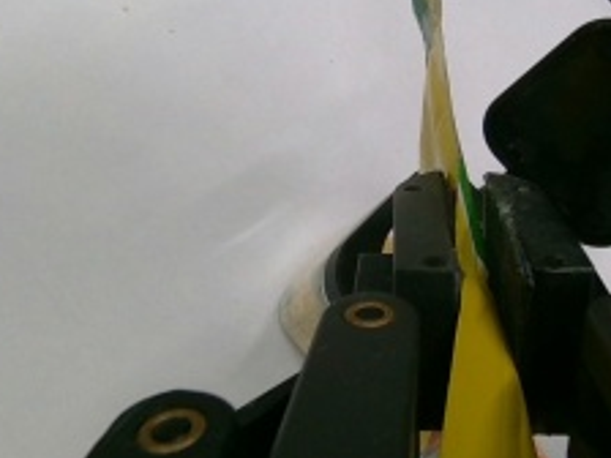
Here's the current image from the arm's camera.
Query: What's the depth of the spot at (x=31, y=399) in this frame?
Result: That's 240mm.
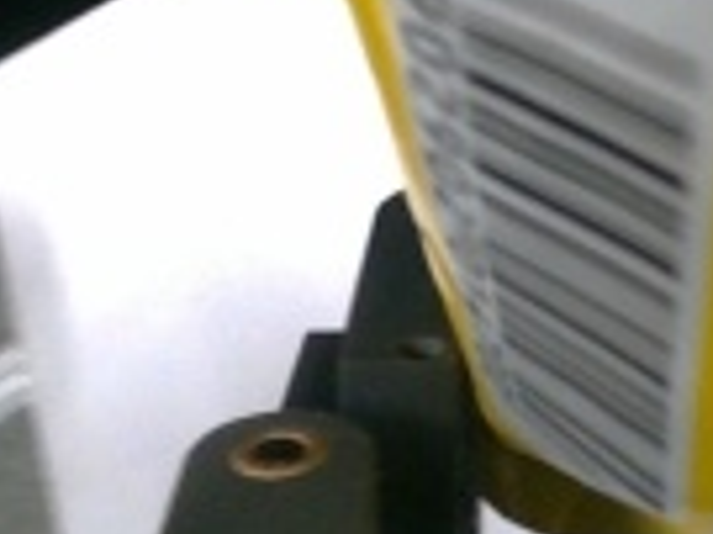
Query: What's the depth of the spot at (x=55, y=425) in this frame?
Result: That's 294mm.
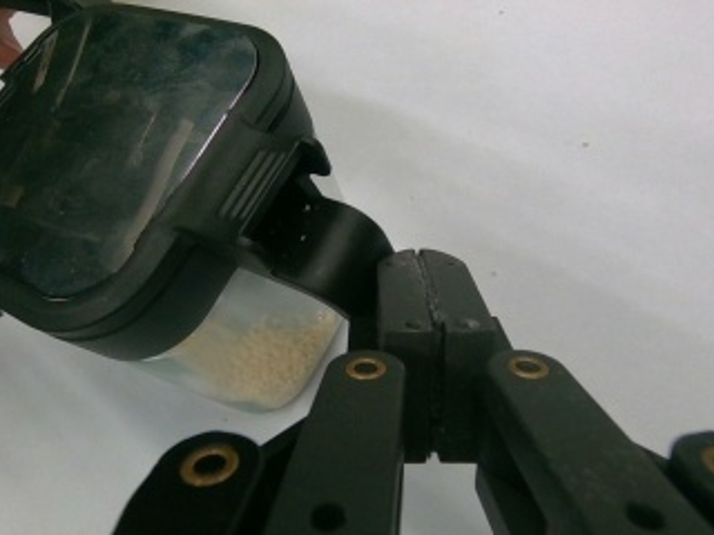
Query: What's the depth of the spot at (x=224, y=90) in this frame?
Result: That's 96mm.
